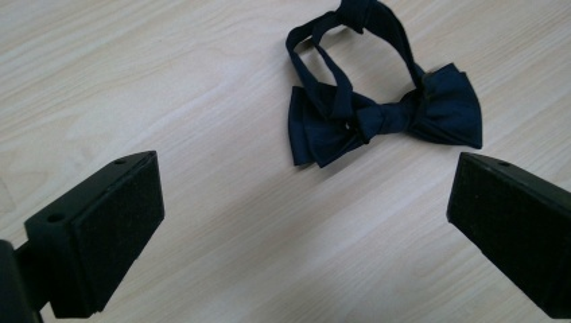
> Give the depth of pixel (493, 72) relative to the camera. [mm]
around 188 millimeters
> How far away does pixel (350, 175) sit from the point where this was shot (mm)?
around 175 millimeters
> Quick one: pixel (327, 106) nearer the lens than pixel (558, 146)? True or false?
true
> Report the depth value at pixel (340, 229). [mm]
around 170 millimeters
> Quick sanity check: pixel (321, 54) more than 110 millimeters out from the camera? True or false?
true
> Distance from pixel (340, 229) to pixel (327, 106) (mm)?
around 71 millimeters
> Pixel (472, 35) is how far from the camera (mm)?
around 191 millimeters
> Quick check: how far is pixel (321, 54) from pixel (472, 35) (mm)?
around 107 millimeters
